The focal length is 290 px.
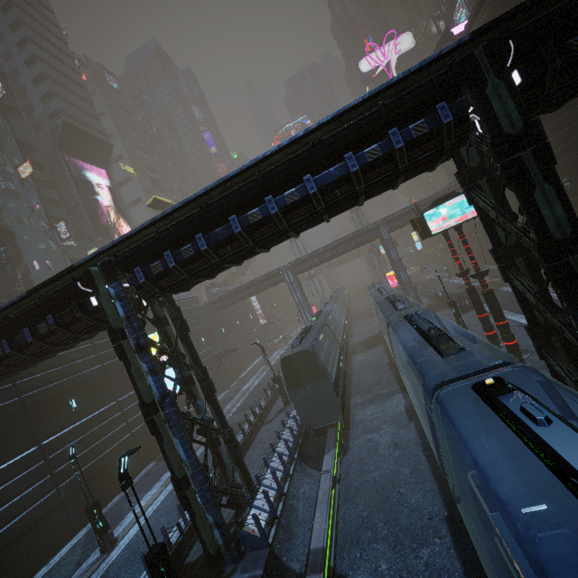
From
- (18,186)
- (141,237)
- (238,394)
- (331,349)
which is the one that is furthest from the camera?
(18,186)

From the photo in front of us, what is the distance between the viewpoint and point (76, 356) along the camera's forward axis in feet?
71.9

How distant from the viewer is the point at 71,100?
46.3 metres

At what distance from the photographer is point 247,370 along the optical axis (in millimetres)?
44688

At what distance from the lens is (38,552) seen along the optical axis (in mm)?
15844

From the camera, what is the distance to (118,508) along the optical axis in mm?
18531

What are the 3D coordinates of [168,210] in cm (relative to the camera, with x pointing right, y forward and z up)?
(-378, 905, 245)

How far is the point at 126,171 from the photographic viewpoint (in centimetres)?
7250

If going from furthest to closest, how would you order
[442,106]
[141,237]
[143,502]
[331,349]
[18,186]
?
1. [18,186]
2. [331,349]
3. [143,502]
4. [141,237]
5. [442,106]

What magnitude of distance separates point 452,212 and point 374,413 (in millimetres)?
12932

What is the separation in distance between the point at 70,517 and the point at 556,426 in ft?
82.5

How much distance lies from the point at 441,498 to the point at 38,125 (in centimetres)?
6364

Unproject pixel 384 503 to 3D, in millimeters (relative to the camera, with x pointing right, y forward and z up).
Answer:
(3830, 11617, -8622)

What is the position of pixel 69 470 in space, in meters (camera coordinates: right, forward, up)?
(-14.06, 18.55, -11.62)

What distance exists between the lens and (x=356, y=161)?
27.8 ft

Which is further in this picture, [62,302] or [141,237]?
[62,302]

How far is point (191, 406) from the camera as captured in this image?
31.3 m

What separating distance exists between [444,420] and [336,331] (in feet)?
83.0

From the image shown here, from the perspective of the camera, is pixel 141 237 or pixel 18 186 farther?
pixel 18 186

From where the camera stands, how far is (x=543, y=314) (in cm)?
905

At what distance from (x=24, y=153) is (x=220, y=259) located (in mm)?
50825

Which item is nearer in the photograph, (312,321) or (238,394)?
(312,321)

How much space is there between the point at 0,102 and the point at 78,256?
24438 millimetres
